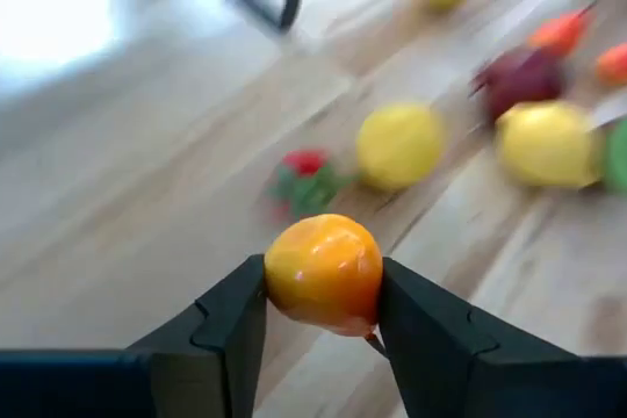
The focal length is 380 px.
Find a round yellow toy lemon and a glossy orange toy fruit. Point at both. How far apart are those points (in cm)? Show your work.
Round yellow toy lemon: at (400, 144), depth ≈ 18.8 cm
Glossy orange toy fruit: at (324, 269), depth ≈ 8.5 cm
Offset across the image ≈ 6.8 cm
Depth offset = 18.8 − 8.5 = 10.3 cm
Total distance = √(offset across the image² + depth offset²) = √(6.8² + 10.3²) = 12.3 cm
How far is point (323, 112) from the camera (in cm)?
23.0
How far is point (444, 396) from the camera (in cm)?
6.4
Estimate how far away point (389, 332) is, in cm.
8.7
